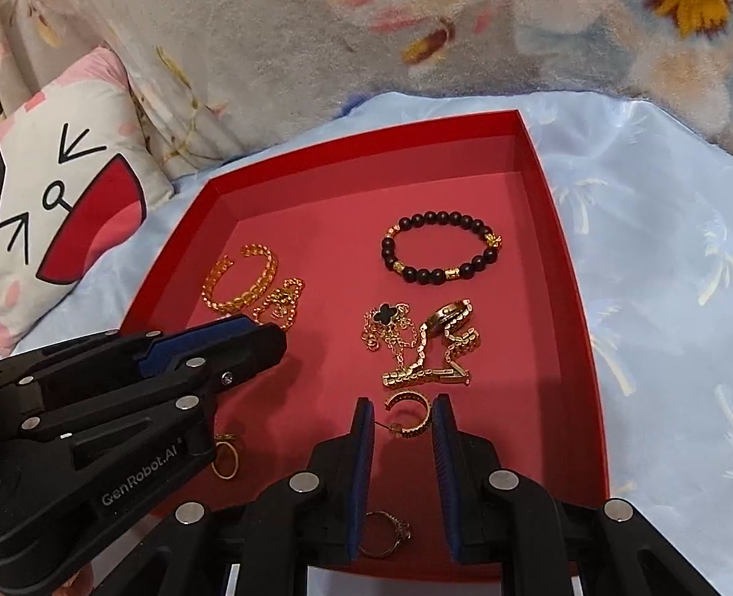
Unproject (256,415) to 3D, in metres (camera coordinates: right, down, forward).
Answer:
(-0.059, 0.061, 0.187)

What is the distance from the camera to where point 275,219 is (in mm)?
294

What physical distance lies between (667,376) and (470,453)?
0.12m

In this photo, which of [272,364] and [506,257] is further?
[506,257]

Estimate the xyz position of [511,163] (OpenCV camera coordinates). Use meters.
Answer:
(0.096, -0.093, 0.232)

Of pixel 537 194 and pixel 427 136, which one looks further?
pixel 427 136

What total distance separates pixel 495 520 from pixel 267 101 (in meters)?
0.40

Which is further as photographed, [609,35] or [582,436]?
[609,35]

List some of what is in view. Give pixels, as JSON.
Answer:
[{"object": "cartoon cushion", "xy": [67, 194]}]

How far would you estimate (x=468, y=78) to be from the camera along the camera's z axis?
0.25m

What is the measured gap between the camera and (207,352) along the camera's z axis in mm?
129

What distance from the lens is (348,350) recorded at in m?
0.19

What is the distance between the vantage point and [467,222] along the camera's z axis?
21.4 cm

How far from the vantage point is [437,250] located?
0.21 m

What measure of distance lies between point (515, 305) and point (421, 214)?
0.09 m

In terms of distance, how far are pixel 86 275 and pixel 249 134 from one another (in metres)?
0.28

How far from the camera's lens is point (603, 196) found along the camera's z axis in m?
0.19

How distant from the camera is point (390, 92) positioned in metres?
0.29
